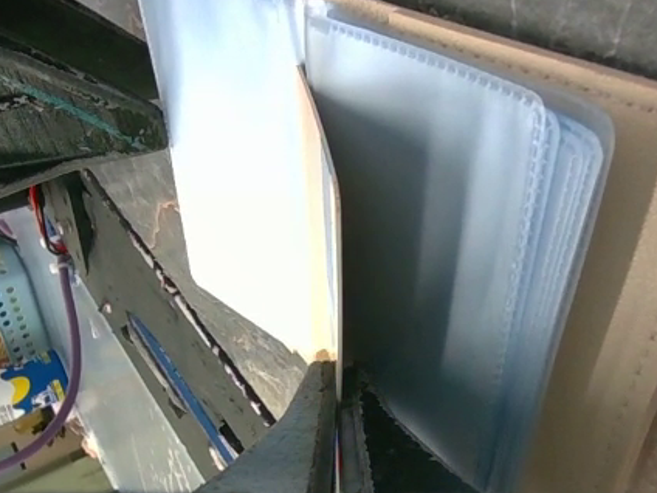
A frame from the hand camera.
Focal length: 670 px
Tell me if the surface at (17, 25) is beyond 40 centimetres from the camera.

Nope.

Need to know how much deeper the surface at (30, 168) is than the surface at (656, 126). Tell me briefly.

The surface at (30, 168) sits 11.5 centimetres further back.

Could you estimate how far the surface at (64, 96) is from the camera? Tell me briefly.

Somewhere near 17.8 centimetres.

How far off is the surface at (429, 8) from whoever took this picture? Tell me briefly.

Depth: 11.0 centimetres.

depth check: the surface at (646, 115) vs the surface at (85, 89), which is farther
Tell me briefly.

Probably the surface at (85, 89).

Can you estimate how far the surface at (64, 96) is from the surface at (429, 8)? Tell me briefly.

approx 10.9 centimetres

